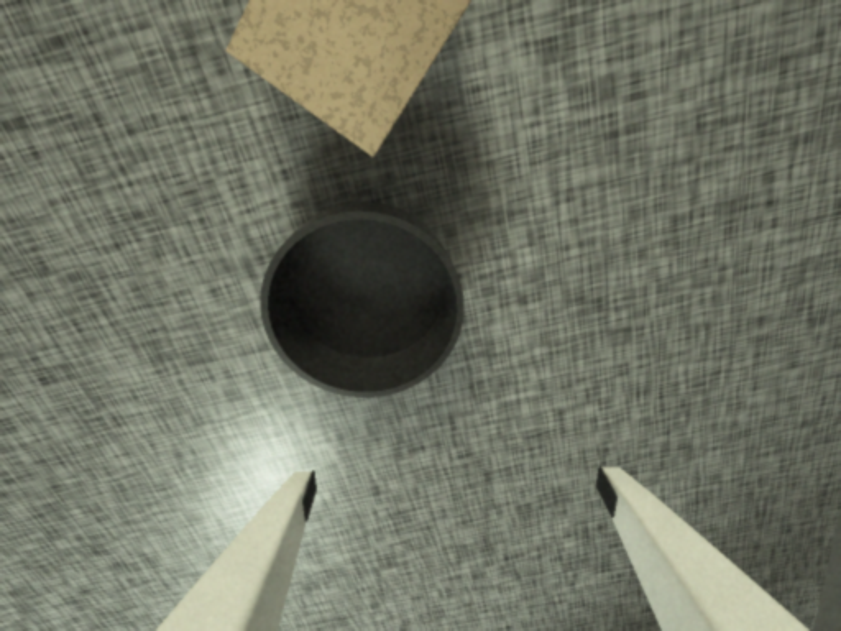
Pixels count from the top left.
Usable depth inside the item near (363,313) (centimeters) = 3.4 centimeters
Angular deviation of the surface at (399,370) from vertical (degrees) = 2 degrees
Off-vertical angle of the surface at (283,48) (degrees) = 90 degrees
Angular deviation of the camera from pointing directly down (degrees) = 25 degrees
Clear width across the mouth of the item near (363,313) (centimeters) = 9.1 centimeters
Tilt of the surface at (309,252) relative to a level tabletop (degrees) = 0 degrees
